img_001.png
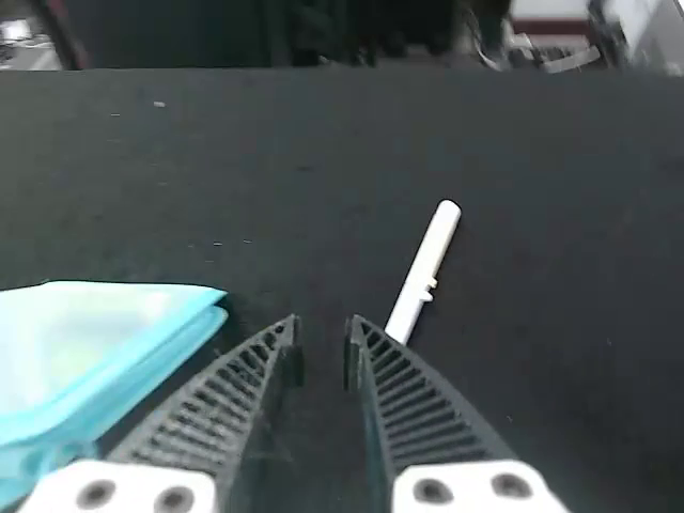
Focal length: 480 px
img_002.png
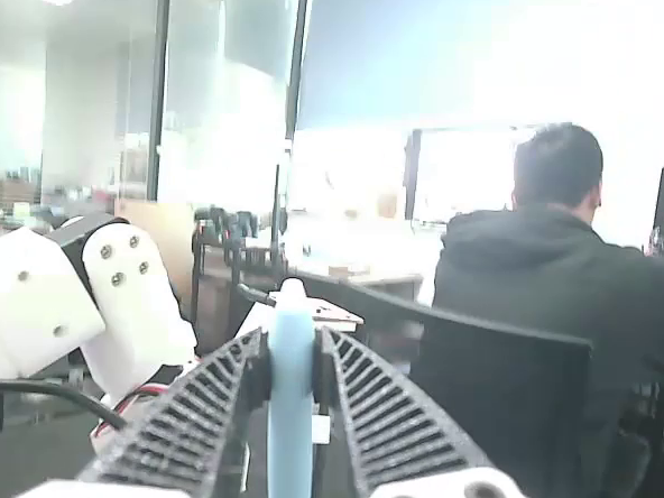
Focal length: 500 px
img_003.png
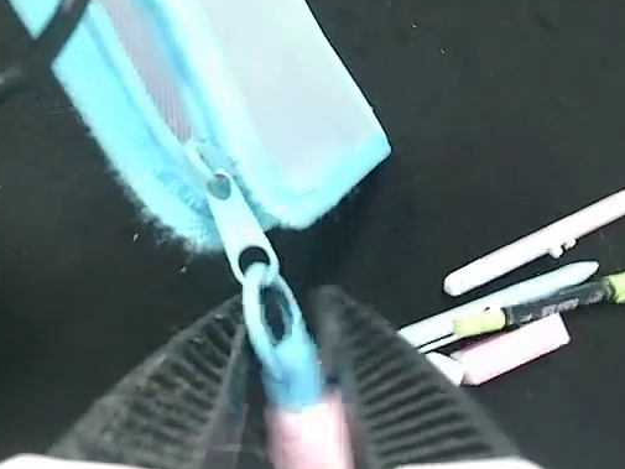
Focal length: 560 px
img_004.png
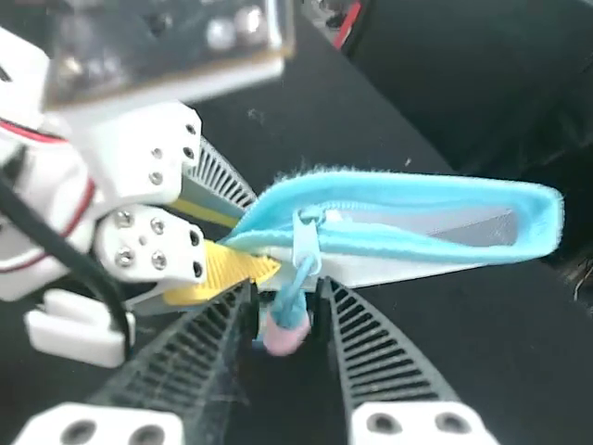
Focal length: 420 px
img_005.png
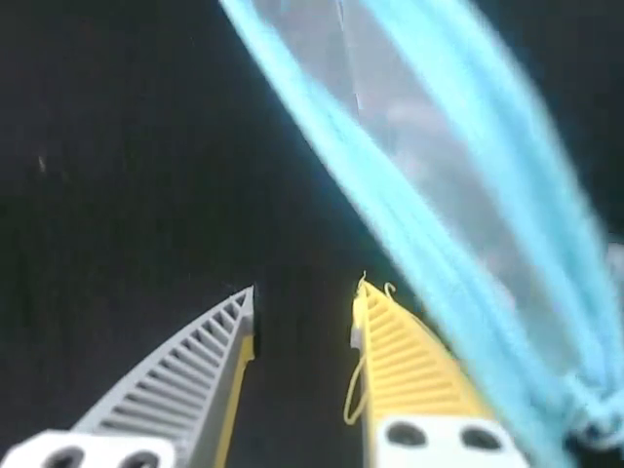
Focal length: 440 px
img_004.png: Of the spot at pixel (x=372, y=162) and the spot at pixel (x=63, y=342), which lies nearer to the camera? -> the spot at pixel (x=63, y=342)
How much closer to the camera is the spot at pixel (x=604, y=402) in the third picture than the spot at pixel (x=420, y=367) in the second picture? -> 545 mm
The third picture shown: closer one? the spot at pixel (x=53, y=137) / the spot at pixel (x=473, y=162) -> the spot at pixel (x=53, y=137)
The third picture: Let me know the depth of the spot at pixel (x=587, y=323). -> 298 mm
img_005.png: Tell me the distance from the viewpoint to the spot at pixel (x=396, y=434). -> 77 mm
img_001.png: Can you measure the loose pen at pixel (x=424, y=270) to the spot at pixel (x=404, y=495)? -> 224 mm
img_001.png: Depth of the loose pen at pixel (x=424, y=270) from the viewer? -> 294 mm
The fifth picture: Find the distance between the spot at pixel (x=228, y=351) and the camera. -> 100 mm
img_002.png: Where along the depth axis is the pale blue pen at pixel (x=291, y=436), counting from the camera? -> 135 mm
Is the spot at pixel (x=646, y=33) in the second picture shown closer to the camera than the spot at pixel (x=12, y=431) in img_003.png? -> no
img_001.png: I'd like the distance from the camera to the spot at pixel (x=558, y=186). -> 323 mm
